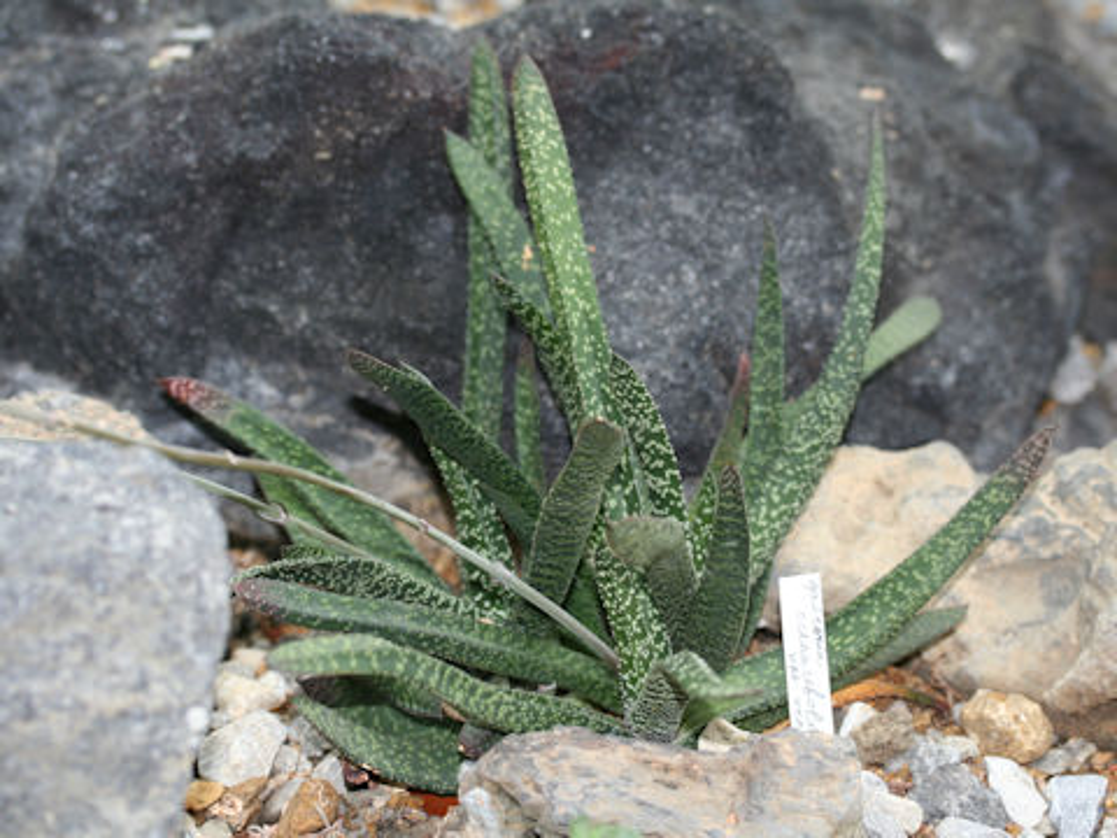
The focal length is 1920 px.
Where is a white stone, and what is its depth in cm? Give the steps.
Location: (240, 750)
Edges: (198, 773), (282, 725)
Size in pixels = sqrt((282 - 198)**2 + (773 - 725)**2) = 97 px
Actual size ~ 3.0 cm
Depth = focal length * actual size / size in pixels = 1920 * 3.0 / 97 = 59.4 cm
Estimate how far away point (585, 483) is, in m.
0.557
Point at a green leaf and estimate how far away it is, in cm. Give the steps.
Location: (822, 396)
Edges: (743, 643), (878, 126)
Size in pixels = sqrt((878 - 743)**2 + (643 - 126)**2) = 534 px
Actual size ~ 17.4 cm
Depth = focal length * actual size / size in pixels = 1920 * 17.4 / 534 = 62.6 cm
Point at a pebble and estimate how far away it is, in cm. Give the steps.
Location: (1008, 725)
Edges: (964, 706), (1053, 743)
Size in pixels = sqrt((1053 - 964)**2 + (743 - 706)**2) = 96 px
Actual size ~ 3.1 cm
Depth = focal length * actual size / size in pixels = 1920 * 3.1 / 96 = 62.0 cm
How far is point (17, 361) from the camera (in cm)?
71.0
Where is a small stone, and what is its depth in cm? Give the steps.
Location: (959, 797)
Edges: (918, 783), (1006, 813)
Size in pixels = sqrt((1006 - 918)**2 + (813 - 783)**2) = 93 px
Actual size ~ 2.9 cm
Depth = focal length * actual size / size in pixels = 1920 * 2.9 / 93 = 59.9 cm
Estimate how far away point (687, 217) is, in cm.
69.0
